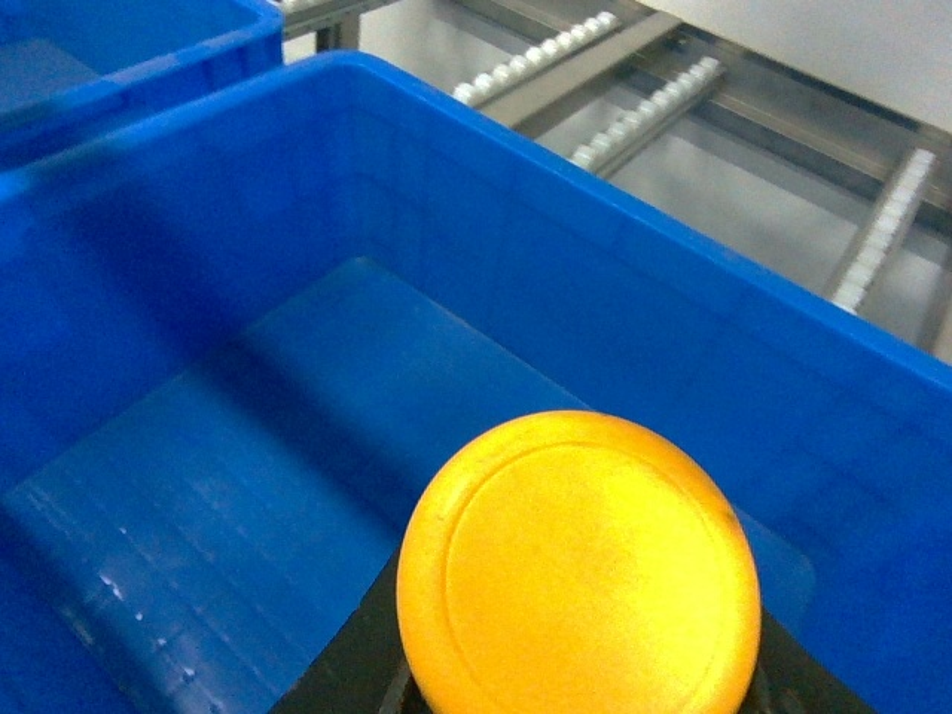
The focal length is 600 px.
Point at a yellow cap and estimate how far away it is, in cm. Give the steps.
Pixel: (576, 576)
Opposite edges: (400, 563), (751, 563)
Size in the image = 751 − 400 = 351 px
Physical size ≈ 3.9 cm
Depth = focal length × physical size / size in the image = 600 × 3.9 / 351 = 6.7 cm
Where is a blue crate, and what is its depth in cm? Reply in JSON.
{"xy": [283, 289], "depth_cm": 43.0}
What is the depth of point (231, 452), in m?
0.371
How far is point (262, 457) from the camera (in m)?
0.372
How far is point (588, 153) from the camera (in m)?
0.646
